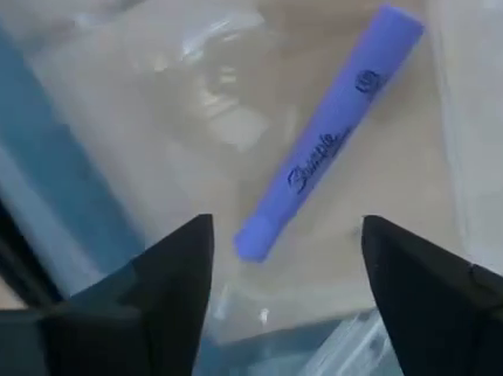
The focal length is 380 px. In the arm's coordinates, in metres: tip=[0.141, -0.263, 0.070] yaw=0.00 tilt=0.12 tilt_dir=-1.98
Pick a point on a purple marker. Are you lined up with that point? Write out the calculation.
Purple marker: at (386, 43)
Spot straight below the gripper: (291, 152)
Offset right in the image ≈ 0.033 m
Offset up in the image ≈ 0.046 m
Image right, in the arm's axes = (cos(yaw), sin(yaw)) = (cos(0.00), sin(0.00)) = (1.000, 0.000)
Image up, in the arm's axes = (-sin(yaw), cos(yaw)) = (0.000, 1.000)
Move = offset right × image right + offset up × image up = 0.033 × (1.000, 0.000) + 0.046 × (0.000, 1.000) = (0.033, 0.046) m
Goal = tip + move = (0.141, -0.263) + (0.033, 0.046) = (0.174, -0.217) m
Length of the move = √(0.033² + 0.046²) = 0.057 m
Lined up (within 0.02 m)? 0.057 ≥ 0.02, so no
